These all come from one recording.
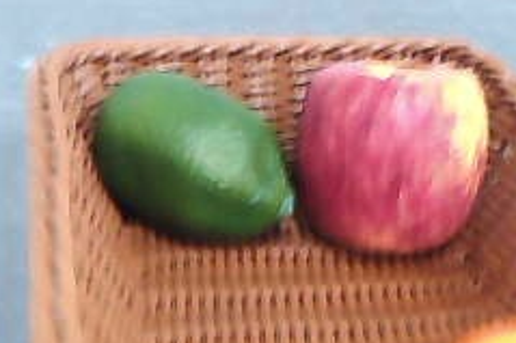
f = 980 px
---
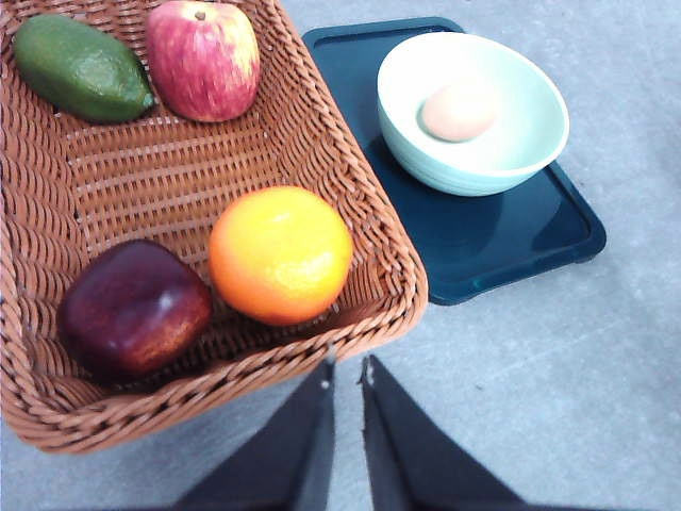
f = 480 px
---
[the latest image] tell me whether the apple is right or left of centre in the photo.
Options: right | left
left
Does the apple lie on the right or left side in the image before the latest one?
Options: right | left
right
